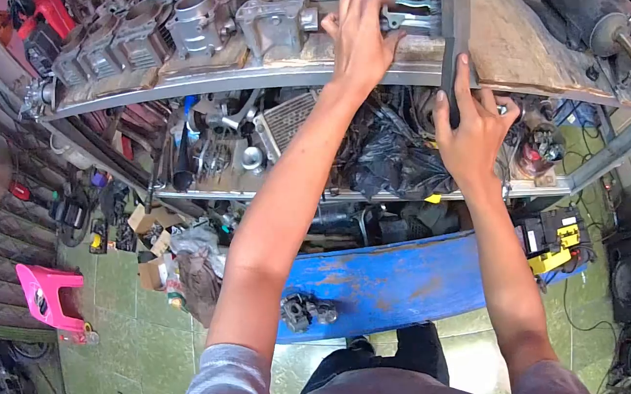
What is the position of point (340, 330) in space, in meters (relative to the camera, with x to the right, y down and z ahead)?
(0.064, 0.404, 0.843)

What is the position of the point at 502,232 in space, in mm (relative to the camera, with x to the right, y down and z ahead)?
(229, 49, 322)

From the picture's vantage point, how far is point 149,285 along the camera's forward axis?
1368 mm

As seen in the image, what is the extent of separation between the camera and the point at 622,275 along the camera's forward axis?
0.971 m

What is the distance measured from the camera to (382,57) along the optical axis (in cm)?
35.1

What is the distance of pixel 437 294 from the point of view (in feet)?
2.739

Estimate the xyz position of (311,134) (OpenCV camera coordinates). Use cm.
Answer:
(-0.5, -7.2, 34.9)

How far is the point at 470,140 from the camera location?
30.5cm

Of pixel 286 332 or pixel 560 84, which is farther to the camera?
pixel 286 332

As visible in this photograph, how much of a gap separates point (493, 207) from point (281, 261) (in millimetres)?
265

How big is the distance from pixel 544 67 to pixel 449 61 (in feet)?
0.790

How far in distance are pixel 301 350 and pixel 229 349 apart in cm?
117.7

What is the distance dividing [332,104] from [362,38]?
0.294 ft

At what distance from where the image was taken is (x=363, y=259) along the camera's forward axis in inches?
36.07

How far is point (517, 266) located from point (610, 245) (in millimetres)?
1690

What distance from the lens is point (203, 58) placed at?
1.402 feet

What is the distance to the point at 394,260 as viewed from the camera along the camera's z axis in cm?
89.3

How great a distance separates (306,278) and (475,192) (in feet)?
2.206

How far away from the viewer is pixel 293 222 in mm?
343
